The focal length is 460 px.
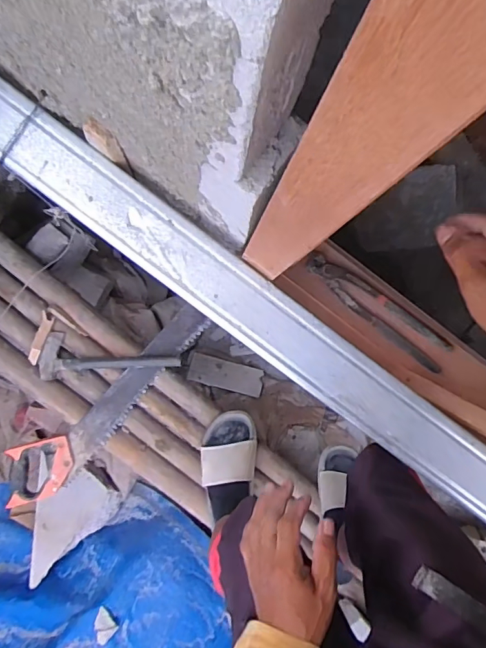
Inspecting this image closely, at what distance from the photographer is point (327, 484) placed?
969mm

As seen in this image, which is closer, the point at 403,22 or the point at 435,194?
the point at 403,22

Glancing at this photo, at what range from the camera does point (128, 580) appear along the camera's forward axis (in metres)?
1.14

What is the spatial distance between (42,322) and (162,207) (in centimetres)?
51.9

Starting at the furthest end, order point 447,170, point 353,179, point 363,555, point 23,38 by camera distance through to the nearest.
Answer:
point 447,170 → point 363,555 → point 23,38 → point 353,179

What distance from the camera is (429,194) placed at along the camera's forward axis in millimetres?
1117

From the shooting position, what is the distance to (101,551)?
121.4 cm

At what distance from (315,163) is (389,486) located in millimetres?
510

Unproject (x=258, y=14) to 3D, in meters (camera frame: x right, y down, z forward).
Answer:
(0.006, -0.119, 0.175)

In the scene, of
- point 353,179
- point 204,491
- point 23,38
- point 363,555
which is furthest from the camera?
point 204,491

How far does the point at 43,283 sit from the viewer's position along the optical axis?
93.4cm

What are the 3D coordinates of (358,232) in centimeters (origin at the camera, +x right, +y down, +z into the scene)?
(28.3, -22.5, 111.7)

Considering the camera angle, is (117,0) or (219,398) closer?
(117,0)

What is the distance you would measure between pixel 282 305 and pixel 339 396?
12.1cm

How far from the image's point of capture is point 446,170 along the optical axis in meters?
1.09

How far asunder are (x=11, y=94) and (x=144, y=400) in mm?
605

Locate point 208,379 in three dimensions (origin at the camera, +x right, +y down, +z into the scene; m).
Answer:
(-0.088, 0.144, 1.225)

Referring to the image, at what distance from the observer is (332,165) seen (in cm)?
21.2

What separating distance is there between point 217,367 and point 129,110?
3.004 ft

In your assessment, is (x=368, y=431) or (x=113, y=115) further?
(x=368, y=431)

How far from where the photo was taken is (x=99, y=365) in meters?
0.95

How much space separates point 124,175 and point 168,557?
0.97 m

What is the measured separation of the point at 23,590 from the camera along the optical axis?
1.20 meters
